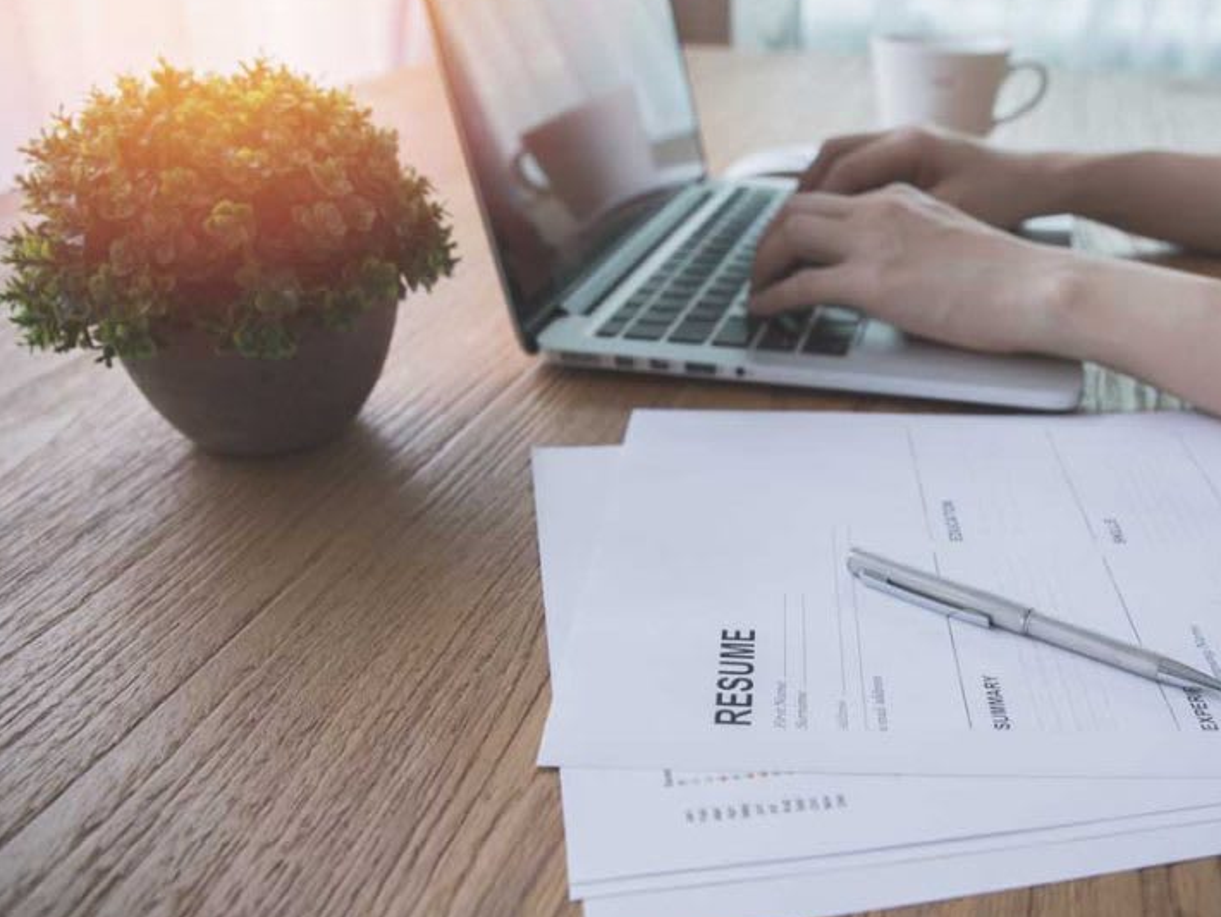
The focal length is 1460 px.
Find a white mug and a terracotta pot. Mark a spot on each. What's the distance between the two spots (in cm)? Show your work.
White mug: pixel (948, 80), depth ≈ 92.5 cm
Terracotta pot: pixel (265, 386), depth ≈ 52.2 cm
Gap in the image plane ≈ 36.0 cm
Depth gap = 92.5 - 52.2 = 40.3 cm
Distance = √(gap in the image plane² + depth gap²) = √(36.0² + 40.3²) = 54.0 cm
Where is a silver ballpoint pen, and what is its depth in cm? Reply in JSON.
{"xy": [1018, 620], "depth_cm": 44.8}
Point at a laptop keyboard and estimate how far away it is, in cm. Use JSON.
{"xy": [721, 293], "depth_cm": 69.2}
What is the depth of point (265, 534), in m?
0.503
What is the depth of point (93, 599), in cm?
46.3
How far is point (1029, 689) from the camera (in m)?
0.427
